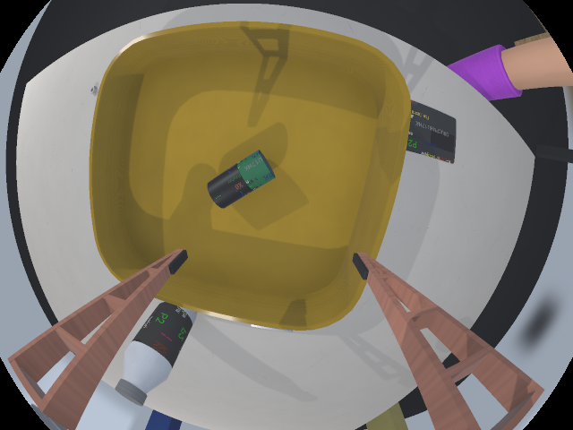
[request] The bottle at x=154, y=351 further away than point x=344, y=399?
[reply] no
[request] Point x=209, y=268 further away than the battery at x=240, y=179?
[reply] yes
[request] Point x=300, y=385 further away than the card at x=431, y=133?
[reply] yes
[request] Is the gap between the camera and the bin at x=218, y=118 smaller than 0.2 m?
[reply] yes
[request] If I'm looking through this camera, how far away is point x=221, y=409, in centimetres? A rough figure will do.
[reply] about 33 cm
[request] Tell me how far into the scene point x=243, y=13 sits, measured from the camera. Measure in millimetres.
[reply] about 123 mm
